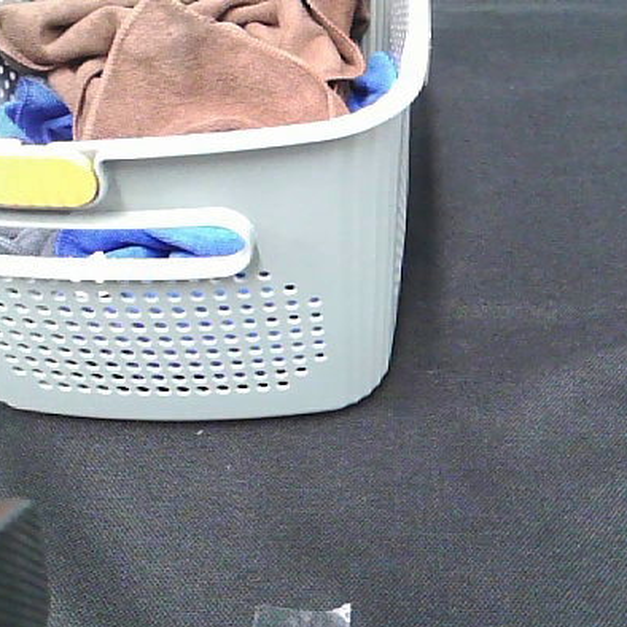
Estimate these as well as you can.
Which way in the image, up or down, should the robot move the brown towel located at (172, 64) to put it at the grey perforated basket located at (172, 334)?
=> Down.
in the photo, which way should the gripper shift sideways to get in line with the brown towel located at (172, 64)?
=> Left.
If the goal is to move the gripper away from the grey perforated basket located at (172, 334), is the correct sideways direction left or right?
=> Right.
